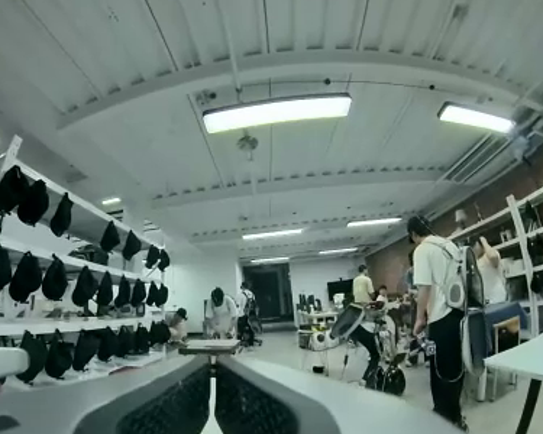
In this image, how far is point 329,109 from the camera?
5.670 ft

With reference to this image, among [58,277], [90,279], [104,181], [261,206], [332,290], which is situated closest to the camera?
[58,277]

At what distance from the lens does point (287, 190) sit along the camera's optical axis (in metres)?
3.27

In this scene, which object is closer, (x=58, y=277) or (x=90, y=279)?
(x=58, y=277)

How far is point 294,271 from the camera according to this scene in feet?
16.87

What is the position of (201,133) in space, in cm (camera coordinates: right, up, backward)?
(-70.4, 91.0, -222.2)

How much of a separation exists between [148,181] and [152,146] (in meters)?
0.76

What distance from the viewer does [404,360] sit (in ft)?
5.83

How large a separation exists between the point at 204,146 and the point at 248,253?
299.9cm

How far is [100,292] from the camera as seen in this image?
1.15m

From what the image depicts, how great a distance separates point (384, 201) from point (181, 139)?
407.6 centimetres

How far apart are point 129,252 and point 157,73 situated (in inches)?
60.25

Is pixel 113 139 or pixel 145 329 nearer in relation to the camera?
pixel 145 329

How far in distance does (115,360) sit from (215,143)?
240.8 centimetres

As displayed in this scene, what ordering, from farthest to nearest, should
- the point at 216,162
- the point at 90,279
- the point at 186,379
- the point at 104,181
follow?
the point at 216,162 > the point at 104,181 > the point at 90,279 > the point at 186,379

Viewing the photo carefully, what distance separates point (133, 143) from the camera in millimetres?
2085

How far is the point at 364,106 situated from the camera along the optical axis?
222.0cm

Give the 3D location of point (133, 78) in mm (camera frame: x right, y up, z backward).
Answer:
(-1032, 1180, -1430)

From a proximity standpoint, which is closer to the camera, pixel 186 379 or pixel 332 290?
pixel 186 379

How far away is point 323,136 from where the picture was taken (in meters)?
2.61

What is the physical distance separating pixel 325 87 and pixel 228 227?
3.36m

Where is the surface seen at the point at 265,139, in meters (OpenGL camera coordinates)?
(-0.045, 0.882, -2.503)

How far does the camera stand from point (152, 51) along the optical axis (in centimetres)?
129.1
